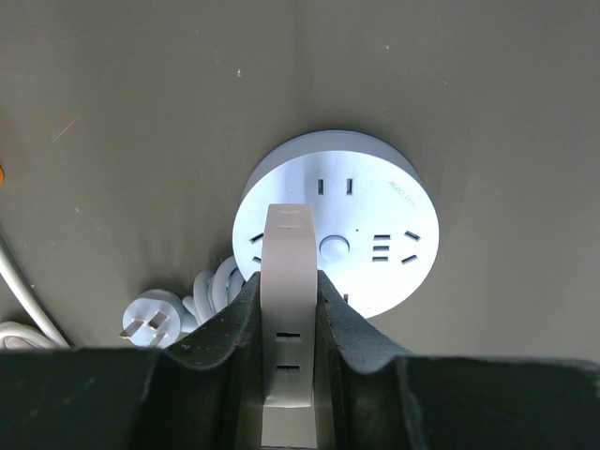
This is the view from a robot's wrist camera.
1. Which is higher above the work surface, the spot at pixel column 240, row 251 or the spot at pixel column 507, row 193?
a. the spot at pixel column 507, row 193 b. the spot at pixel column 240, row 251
b
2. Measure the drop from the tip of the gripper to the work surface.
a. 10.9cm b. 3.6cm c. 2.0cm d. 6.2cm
d
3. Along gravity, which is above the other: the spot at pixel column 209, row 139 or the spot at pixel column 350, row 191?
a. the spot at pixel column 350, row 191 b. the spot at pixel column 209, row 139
a
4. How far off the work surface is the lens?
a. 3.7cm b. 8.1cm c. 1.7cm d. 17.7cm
d
